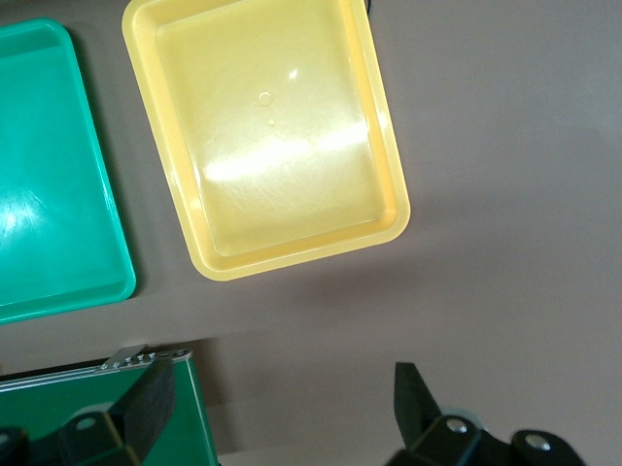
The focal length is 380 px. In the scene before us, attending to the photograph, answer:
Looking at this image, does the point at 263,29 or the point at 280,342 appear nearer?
the point at 263,29

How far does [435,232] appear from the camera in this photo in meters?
0.462

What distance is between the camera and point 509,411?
494mm

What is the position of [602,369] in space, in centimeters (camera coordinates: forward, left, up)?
(48.1, -37.2, -17.4)

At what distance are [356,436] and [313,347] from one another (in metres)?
0.141

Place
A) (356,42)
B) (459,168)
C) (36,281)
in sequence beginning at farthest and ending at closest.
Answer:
(36,281) > (459,168) > (356,42)

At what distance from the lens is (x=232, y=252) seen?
473 millimetres

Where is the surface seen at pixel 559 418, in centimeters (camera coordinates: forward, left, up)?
(49.3, -32.5, -24.4)

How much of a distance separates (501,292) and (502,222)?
89 mm

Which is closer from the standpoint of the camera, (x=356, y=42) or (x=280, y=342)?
(x=356, y=42)

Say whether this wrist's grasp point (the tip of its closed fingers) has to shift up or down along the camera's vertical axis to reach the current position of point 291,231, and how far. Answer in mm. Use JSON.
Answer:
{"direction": "up", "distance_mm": 64}

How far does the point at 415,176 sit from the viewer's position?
1.486ft

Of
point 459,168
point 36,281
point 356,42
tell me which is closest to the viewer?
point 356,42

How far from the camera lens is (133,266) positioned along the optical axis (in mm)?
465

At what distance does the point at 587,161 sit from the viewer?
44.4 cm

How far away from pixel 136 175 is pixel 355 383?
15.24 inches

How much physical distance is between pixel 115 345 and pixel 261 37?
1.426 ft

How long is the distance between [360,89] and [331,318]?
28.2cm

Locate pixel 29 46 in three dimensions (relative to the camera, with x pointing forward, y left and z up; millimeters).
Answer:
(440, 335, 223)

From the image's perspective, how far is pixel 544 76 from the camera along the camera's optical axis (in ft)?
1.416

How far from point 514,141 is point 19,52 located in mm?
598

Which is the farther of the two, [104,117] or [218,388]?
[218,388]

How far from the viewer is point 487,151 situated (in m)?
0.446

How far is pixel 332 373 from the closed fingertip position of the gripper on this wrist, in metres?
0.354

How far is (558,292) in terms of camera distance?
46.8 centimetres

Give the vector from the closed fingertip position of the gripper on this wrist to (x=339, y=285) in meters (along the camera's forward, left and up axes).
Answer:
(0.312, -0.044, -0.005)

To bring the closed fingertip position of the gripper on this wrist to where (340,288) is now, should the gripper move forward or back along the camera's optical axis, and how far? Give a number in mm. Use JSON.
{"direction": "forward", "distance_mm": 313}
